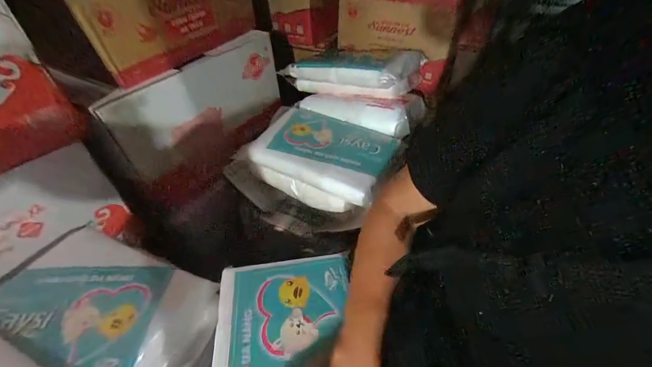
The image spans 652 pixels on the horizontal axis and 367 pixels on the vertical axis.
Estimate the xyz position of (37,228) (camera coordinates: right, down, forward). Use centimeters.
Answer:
(-51.7, 8.1, 50.6)

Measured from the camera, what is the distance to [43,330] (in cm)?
38.3

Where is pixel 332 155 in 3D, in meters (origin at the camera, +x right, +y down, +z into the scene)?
(0.013, -0.062, 0.613)

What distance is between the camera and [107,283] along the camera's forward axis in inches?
17.01

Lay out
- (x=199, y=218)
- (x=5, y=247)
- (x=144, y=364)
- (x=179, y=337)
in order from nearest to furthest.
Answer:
(x=144, y=364) < (x=179, y=337) < (x=5, y=247) < (x=199, y=218)

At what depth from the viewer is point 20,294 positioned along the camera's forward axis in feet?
1.393

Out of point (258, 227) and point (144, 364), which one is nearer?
point (144, 364)

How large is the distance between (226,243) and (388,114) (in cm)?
50.3

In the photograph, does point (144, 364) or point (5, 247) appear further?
point (5, 247)

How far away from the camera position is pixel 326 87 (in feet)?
2.485

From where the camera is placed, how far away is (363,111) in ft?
2.337

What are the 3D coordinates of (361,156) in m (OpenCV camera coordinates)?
(0.077, -0.059, 0.618)

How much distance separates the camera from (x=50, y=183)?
1.648 feet

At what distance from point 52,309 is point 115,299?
8.5 cm

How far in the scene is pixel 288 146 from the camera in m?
0.633

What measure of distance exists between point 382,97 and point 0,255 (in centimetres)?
81.2

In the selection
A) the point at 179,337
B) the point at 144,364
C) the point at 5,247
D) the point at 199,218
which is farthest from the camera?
the point at 199,218

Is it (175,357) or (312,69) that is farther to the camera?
(312,69)

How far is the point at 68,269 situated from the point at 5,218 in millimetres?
141

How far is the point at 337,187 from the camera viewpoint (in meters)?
0.578

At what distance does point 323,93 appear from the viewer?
78.2 cm

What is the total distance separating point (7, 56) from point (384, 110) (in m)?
0.657

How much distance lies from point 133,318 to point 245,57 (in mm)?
628
